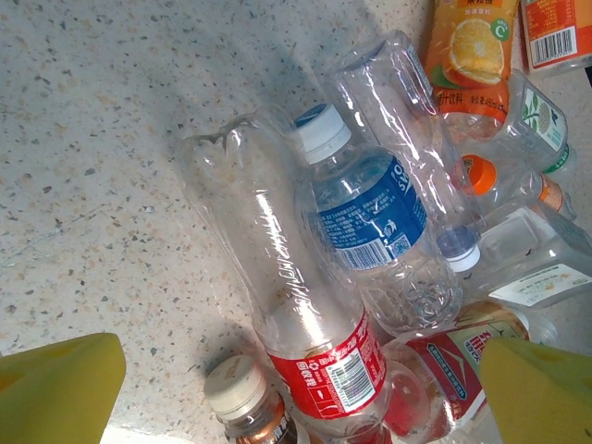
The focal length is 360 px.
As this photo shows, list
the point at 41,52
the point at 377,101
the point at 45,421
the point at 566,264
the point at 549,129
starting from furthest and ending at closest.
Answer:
the point at 549,129
the point at 566,264
the point at 377,101
the point at 41,52
the point at 45,421

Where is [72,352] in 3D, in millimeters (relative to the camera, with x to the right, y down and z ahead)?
(-49, 29, 78)

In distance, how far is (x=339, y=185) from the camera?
0.624ft

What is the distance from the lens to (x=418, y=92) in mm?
216

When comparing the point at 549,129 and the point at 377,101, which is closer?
the point at 377,101

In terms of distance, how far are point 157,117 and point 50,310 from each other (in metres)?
0.103

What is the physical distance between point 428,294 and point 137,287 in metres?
0.168

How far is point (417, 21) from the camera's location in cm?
28.3

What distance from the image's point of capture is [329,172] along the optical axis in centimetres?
19.0

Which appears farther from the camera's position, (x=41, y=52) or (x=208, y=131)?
(x=208, y=131)

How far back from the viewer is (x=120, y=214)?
0.175m

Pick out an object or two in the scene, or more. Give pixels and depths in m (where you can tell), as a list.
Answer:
- orange-juice bottle [467,55]: 0.242 m
- clear red-labelled bottle [301,319]
- white-capped blue-labelled bottle [365,217]: 0.190 m

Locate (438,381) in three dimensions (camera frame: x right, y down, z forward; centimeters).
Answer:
(9.0, 10.1, 22.5)

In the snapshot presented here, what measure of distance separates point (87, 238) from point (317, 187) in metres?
0.115

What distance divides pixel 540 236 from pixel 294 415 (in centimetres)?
21.3

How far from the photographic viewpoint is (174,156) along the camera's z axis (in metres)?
0.187

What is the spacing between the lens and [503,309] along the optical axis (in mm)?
311

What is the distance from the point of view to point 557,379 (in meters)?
0.066
